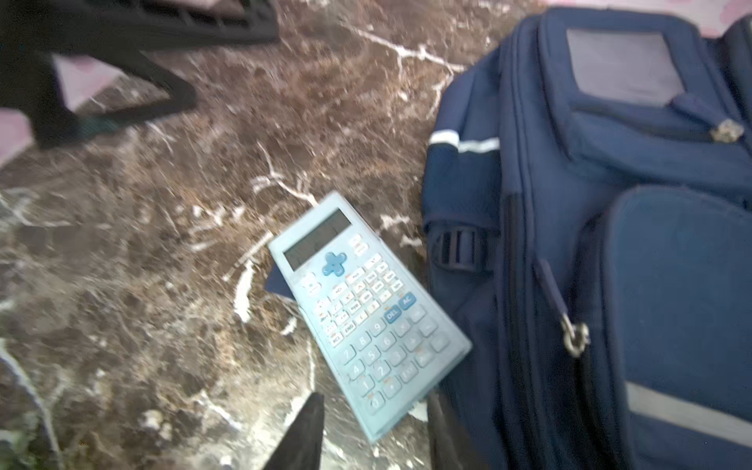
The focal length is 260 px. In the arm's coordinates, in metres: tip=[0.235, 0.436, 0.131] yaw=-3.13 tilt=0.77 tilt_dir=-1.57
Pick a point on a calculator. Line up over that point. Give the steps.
Calculator: at (366, 309)
Where the gripper would land: (369, 359)
Error right in the picture: about -0.002 m
Error up in the picture: about 0.028 m
Picture right, in the arm's axes = (cos(yaw), sin(yaw)) = (cos(-3.13), sin(-3.13)) = (-1.000, -0.012)
Picture up, in the arm's axes = (-sin(yaw), cos(yaw)) = (0.012, -1.000)
Move = error right * picture right + error up * picture up = -0.002 * (-1.000, -0.012) + 0.028 * (0.012, -1.000) = (0.002, -0.028) m
New position = tip + move = (0.235, 0.436) + (0.002, -0.028) = (0.237, 0.408) m
Length of the move = sqrt(0.002^2 + (-0.028)^2) = 0.028 m
Lined up before the move (within 0.02 m)? 0.028 >= 0.02, so no
